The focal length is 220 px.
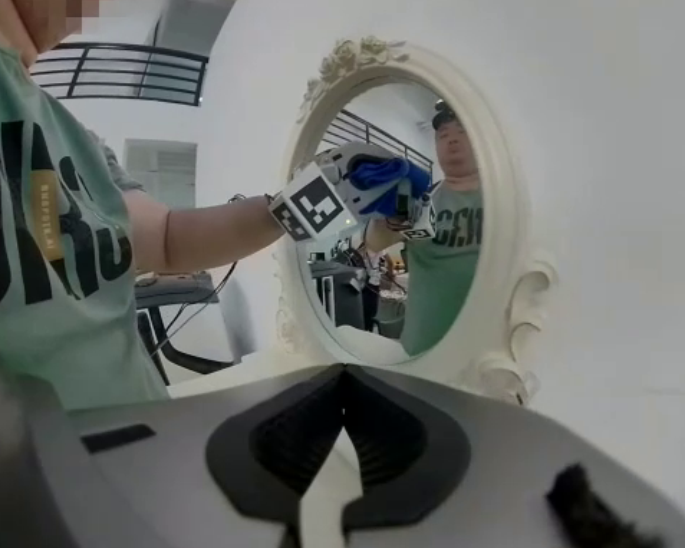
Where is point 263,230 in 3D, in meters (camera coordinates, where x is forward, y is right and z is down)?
(0.317, -0.121, -0.066)

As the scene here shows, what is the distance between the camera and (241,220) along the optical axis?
304 mm

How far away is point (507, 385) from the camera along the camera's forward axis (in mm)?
230

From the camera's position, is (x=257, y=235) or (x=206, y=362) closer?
(x=257, y=235)

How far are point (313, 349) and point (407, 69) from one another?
2.012 ft

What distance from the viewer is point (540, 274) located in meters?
0.186

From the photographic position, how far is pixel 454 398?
0.071 meters

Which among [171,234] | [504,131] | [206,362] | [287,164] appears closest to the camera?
[504,131]

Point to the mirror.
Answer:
[376, 301]

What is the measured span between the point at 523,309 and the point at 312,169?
0.969 ft

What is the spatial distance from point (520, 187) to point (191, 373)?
1063mm

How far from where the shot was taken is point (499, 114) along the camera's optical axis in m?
0.182

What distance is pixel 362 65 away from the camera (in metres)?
0.293

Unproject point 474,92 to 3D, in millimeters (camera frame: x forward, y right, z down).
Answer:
(192, 165, -223)

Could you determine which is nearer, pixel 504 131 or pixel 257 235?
pixel 504 131

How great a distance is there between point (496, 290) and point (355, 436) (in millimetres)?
224

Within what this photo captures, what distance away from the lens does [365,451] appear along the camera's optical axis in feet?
0.291

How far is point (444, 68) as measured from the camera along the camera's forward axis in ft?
0.676
